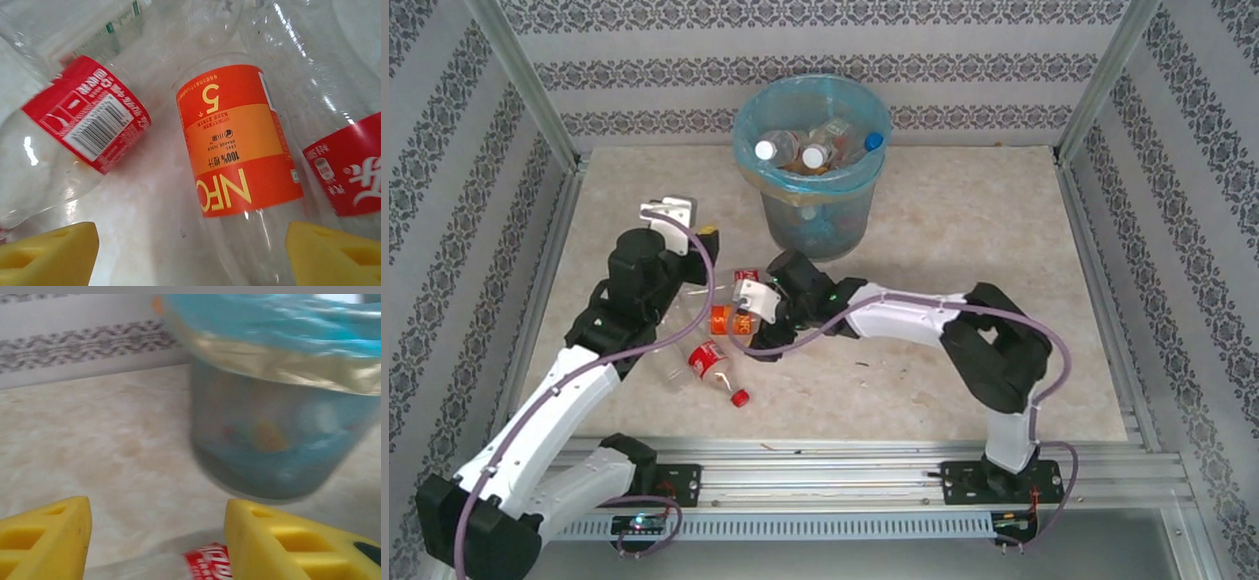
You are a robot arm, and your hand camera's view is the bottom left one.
Compute the lateral displacement of the red-label bottle at (208,562) from the center of the fingertips. Roughly is fine.
Right by 5 cm.
Which vertical way does the arm shift, in its camera's picture, to aim straight at the red-label bottle at (208,562)?
Down.
find the forward offset of the red-label bottle at (208,562) from the fingertips along the approach axis
Roughly is fine.
11 cm.
